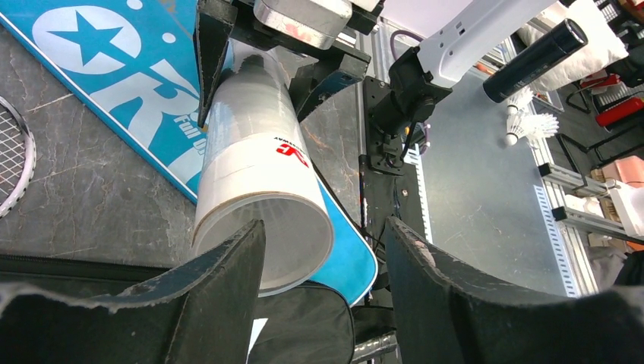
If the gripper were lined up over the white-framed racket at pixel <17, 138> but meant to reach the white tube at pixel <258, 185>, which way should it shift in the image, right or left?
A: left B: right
B
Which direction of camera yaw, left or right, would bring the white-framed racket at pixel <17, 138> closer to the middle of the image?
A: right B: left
B
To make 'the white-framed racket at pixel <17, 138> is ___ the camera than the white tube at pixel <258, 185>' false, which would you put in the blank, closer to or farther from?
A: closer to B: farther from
A
